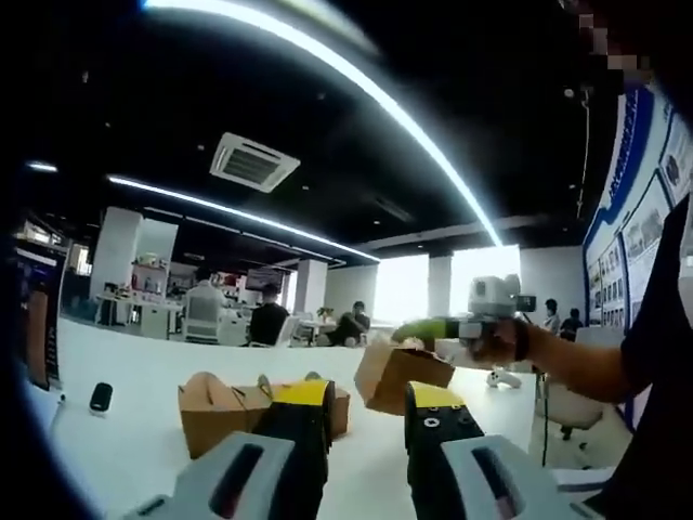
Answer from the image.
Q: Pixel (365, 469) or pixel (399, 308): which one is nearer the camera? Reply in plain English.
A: I'd say pixel (365, 469).
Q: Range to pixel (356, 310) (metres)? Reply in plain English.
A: Roughly 3.64 m from the viewpoint.
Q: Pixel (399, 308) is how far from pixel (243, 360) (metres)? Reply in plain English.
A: About 4.47 m.
